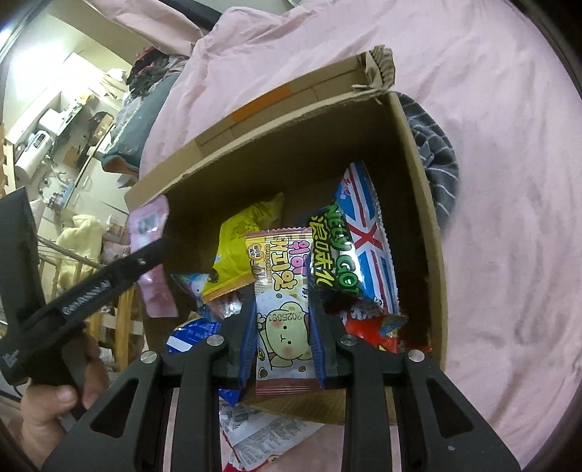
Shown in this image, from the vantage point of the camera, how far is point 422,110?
178mm

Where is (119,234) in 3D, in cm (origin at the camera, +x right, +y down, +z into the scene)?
(-165.9, -6.7, 185.1)

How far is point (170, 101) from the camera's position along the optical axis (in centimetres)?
45.8

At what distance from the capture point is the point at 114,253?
5.672ft

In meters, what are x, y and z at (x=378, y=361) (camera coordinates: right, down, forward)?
(0.032, 0.041, 0.063)

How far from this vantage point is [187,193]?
0.634 feet

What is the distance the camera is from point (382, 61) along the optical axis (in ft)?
0.289

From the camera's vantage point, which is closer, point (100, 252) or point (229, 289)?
point (229, 289)

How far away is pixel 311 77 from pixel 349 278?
9.84 inches

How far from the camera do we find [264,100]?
0.864 feet

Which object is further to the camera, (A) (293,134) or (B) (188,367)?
(A) (293,134)

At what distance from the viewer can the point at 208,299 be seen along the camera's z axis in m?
0.184

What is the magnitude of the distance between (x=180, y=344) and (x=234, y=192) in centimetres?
15.0

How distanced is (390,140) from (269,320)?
5.52 inches

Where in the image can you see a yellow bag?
(244, 251)

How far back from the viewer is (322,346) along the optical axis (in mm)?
74

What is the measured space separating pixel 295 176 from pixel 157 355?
0.172 m

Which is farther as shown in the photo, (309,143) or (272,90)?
(272,90)

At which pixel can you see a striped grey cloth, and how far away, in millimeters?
(437,160), 159 millimeters
